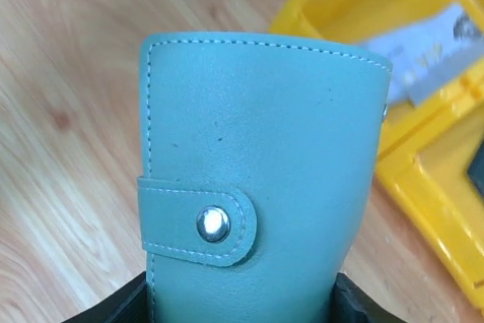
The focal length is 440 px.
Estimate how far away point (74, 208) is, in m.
0.303
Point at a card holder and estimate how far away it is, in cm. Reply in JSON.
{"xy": [262, 189], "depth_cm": 11.2}
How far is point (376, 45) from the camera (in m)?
0.333
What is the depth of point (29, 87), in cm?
31.4
